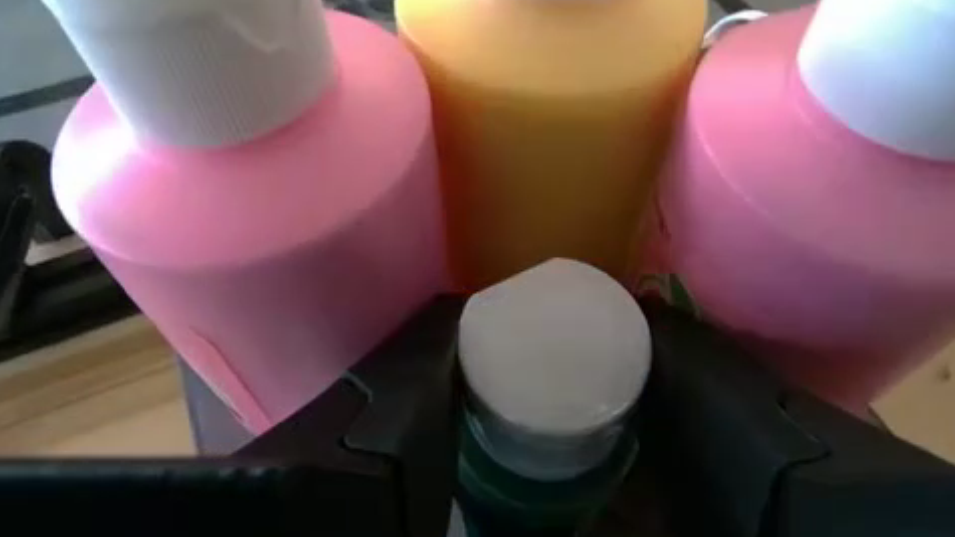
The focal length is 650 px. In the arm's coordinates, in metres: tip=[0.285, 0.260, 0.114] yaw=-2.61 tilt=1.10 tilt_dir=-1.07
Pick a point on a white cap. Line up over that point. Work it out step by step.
White cap: pixel (529, 459)
Going straight down, the gripper lands at: (543, 335)
Error right in the image ≈ -0.004 m
Error up in the image ≈ -0.024 m
Image right, in the arm's axes = (cos(yaw), sin(yaw)) = (cos(-2.61), sin(-2.61)) = (-0.862, -0.507)
Image up, in the arm's axes = (-sin(yaw), cos(yaw)) = (0.507, -0.862)
Move = error right × image right + error up × image up = -0.004 × (-0.862, -0.507) + (-0.024) × (0.507, -0.862) = (-0.009, 0.023) m
New position = tip + move = (0.285, 0.260) + (-0.009, 0.023) = (0.276, 0.283) m
Distance to move = √((-0.009)² + 0.023²) = 0.025 m
Lined up before moving (within 0.02 m)? 0.025 ≥ 0.02, so no
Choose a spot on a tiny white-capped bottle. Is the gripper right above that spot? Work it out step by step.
Tiny white-capped bottle: pixel (553, 348)
Going straight down, the gripper lands at: (543, 335)
Error right in the image ≈ -0.001 m
Error up in the image ≈ -0.014 m
Image right, in the arm's axes = (cos(yaw), sin(yaw)) = (cos(-2.61), sin(-2.61)) = (-0.862, -0.507)
Image up, in the arm's axes = (-sin(yaw), cos(yaw)) = (0.507, -0.862)
Move = error right × image right + error up × image up = -0.001 × (-0.862, -0.507) + (-0.014) × (0.507, -0.862) = (-0.006, 0.013) m
New position = tip + move = (0.285, 0.260) + (-0.006, 0.013) = (0.279, 0.273) m
Distance to move = √((-0.006)² + 0.013²) = 0.014 m
Lined up (within 0.02 m)? 0.014 < 0.02, so yes
